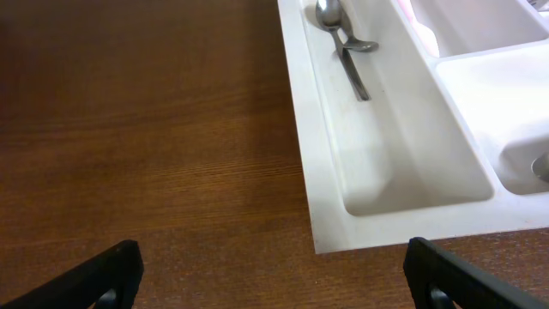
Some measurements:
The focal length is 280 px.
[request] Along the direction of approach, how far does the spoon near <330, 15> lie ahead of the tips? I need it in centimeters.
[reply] 24.6 cm
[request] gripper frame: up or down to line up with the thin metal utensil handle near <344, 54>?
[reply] Up
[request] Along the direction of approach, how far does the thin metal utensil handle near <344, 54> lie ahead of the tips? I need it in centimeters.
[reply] 20.8 cm
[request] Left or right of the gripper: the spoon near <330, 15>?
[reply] Right
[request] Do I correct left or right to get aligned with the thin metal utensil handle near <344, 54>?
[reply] Right
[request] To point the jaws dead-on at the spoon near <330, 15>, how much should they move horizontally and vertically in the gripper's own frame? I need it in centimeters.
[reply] Right: 5.6 cm; up: 7.5 cm
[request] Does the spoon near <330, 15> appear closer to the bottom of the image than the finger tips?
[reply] No
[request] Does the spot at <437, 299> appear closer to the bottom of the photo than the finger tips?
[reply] Yes
